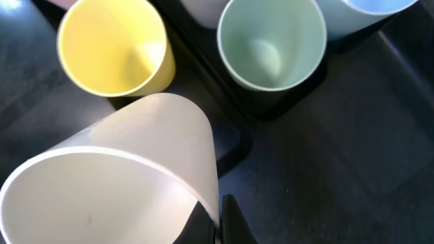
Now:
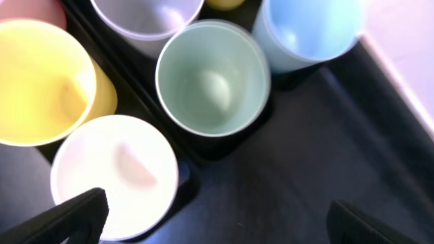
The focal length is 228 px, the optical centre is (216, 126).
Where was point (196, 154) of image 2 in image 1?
[246, 119]
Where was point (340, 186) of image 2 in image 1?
[397, 158]
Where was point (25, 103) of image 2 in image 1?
[103, 65]
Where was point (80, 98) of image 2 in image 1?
[144, 65]
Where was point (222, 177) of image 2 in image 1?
[272, 143]
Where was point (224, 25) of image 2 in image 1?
out of view
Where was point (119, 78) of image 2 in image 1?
[176, 48]
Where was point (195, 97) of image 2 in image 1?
[247, 64]
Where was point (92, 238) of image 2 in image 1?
on the gripper
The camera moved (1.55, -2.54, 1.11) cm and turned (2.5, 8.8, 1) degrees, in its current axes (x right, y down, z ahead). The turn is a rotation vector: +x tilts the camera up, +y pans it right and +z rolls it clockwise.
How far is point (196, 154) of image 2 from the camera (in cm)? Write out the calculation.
Match in image 1: (246, 119)
Lens distortion: small
Without the rotation = (246, 119) rotated by (-2.5, -8.8, -1) degrees = (211, 129)
Parallax in y = 129 - 154 = -25 px
Pixels from centre = 129 - 126 = 3 px
Depth = (focal length * move down - pixels from centre * move ahead) / parallax = (228 * (-2.54) - 3 * 1.11) / (-25) = (-579.12 - 3.33) / (-25) = -582.45 / (-25) = 23.3 cm
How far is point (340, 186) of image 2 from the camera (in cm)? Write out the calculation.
Match in image 1: (397, 158)
Lens distortion: small
Without the rotation = (397, 158) rotated by (-2.5, -8.8, -1) degrees = (347, 162)
Parallax in y = 162 - 186 = -24 px
Pixels from centre = 162 - 126 = 36 px
Depth = (focal length * move down - pixels from centre * move ahead) / parallax = (228 * (-2.54) - 36 * 1.11) / (-24) = (-579.12 - 39.96) / (-24) = -619.08 / (-24) = 25.8 cm
